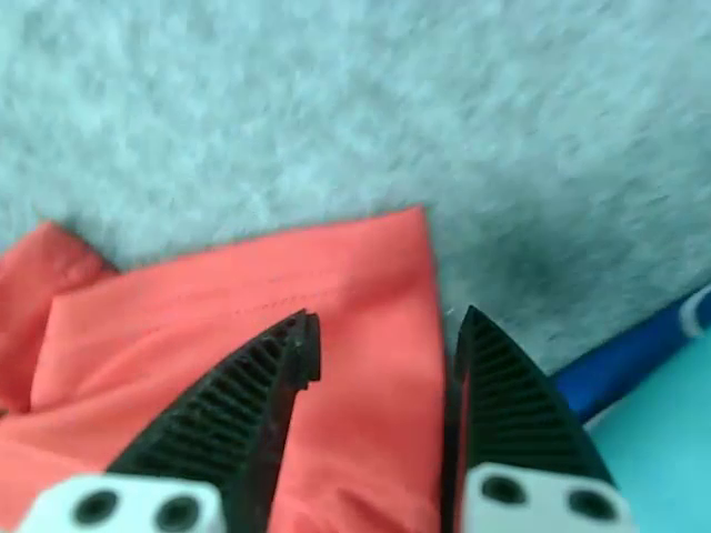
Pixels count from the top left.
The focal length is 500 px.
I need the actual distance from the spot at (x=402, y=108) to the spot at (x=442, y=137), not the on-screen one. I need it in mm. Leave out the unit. 11
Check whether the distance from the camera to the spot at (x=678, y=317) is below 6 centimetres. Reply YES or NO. NO
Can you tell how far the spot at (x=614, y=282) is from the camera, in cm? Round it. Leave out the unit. 13
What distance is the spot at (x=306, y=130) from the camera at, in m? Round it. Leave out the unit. 0.12
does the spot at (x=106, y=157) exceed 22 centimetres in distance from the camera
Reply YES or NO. NO
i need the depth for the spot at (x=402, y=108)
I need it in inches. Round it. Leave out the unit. 4
